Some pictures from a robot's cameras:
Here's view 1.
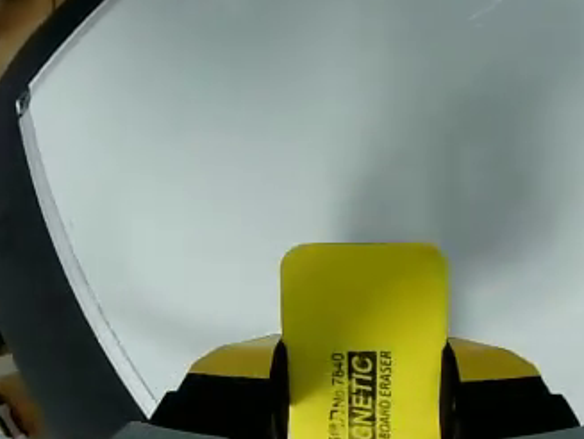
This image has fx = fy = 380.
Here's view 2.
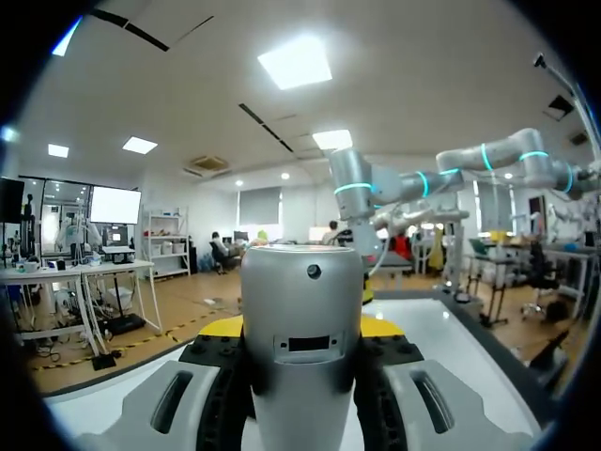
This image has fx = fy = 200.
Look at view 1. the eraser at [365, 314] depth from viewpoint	10 cm
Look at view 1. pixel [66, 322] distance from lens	24 cm
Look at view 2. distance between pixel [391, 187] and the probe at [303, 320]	51 cm
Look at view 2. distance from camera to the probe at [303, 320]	7 cm
